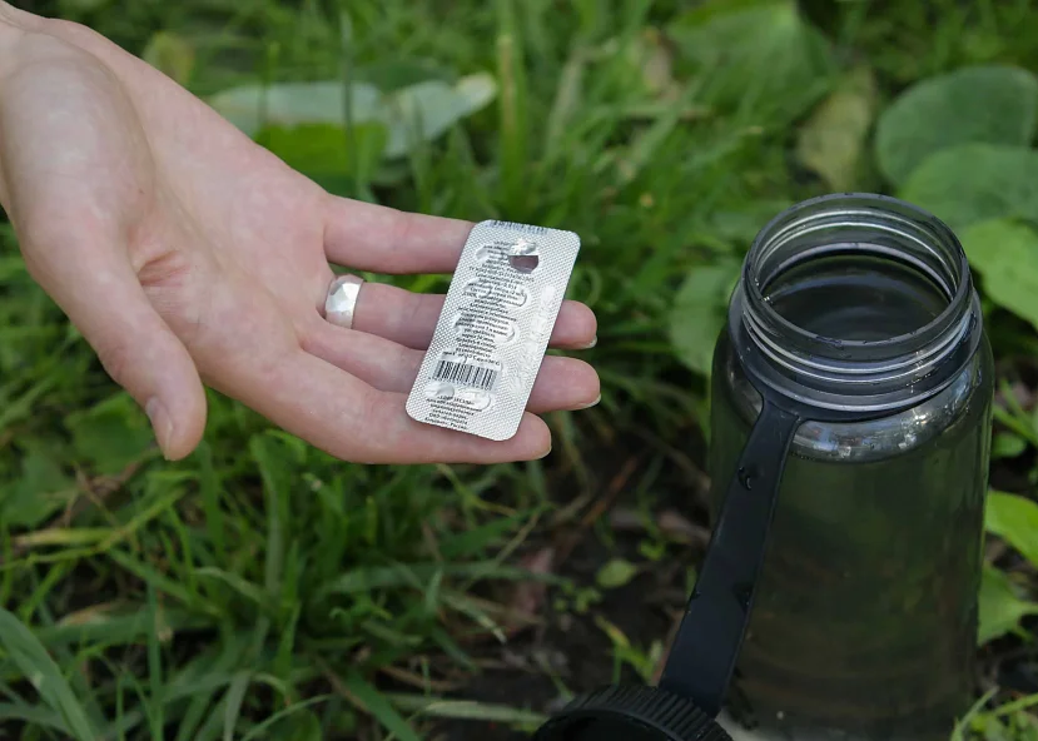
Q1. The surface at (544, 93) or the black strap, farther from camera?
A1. the surface at (544, 93)

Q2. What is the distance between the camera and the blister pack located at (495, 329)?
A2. approximately 47.8 cm

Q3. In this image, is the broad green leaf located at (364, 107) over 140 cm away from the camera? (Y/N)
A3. N

